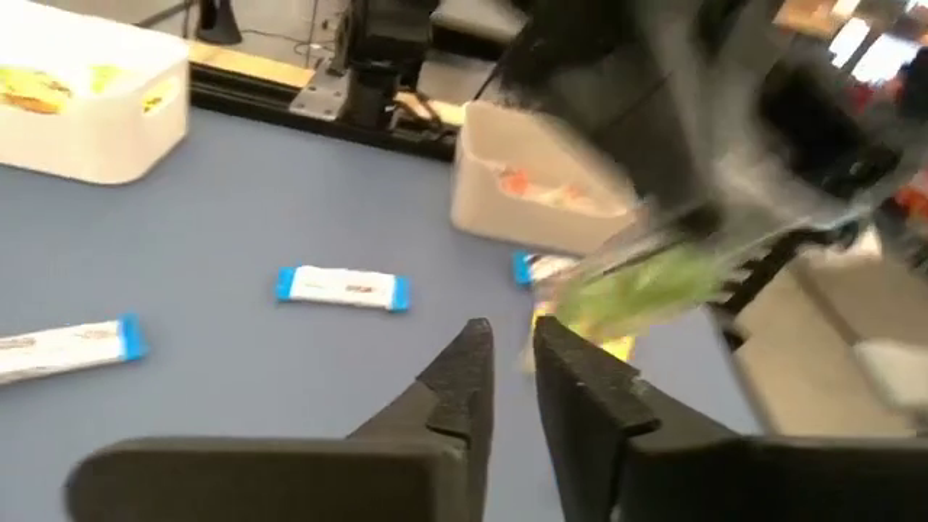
The white bin at <92, 135>, relative to the gripper: left side or right side? Left.
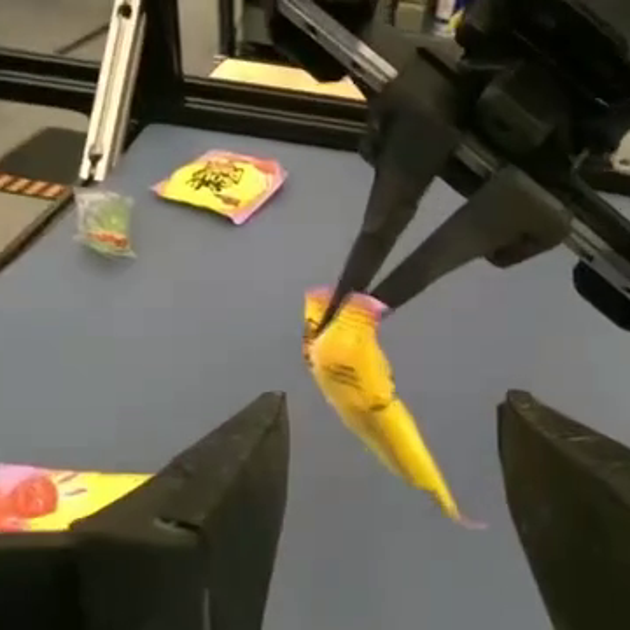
The gummy packet at <104, 209>, relative to the gripper: left side or right side? Left.
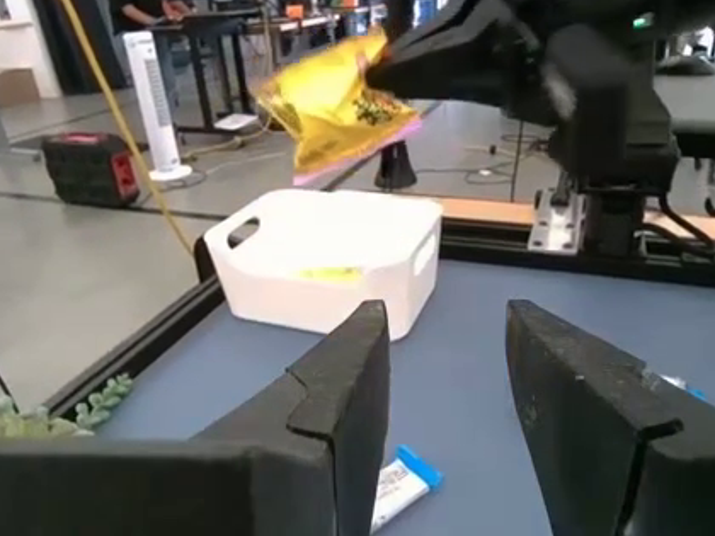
The yellow packet at <344, 119>, relative to the gripper: left side or right side? Left.
